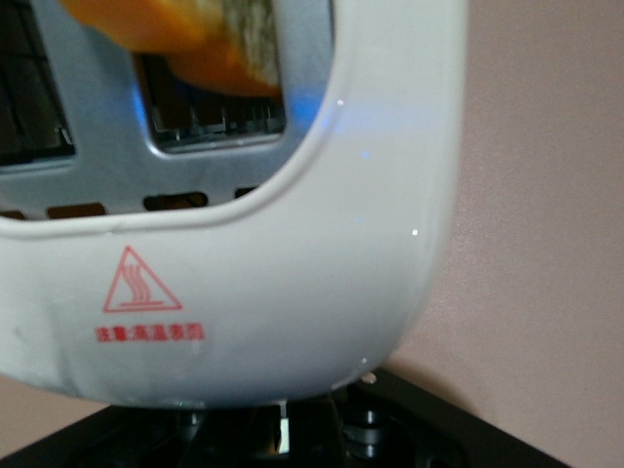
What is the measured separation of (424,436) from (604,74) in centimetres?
21.4

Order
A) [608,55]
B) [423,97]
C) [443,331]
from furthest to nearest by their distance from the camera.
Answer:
[443,331] → [608,55] → [423,97]

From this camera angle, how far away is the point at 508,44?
7.83 inches

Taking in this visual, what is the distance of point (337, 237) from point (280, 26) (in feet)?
0.120

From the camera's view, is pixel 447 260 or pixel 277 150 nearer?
pixel 277 150

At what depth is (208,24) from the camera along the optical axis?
0.064 meters

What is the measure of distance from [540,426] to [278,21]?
297 mm

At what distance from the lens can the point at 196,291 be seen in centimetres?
7.2

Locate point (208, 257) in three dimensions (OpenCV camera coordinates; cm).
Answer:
(-2.0, 0.4, 7.0)

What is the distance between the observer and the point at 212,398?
0.270 feet

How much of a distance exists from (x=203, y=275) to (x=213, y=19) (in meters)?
0.046

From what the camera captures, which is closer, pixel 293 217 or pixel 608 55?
pixel 293 217

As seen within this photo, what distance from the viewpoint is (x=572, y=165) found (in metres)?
0.209

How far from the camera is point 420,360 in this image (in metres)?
0.253

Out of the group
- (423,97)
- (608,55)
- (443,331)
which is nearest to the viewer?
(423,97)

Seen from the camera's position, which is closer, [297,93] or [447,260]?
[297,93]

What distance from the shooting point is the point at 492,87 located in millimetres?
205

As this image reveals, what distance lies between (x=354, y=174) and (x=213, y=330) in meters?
0.041

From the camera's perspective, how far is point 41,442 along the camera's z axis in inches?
3.12

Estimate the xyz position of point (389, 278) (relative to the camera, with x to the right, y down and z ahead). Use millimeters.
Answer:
(13, 8, 68)

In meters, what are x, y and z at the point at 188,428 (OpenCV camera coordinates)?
(-0.032, 0.049, 0.094)

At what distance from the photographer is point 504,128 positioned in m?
0.209
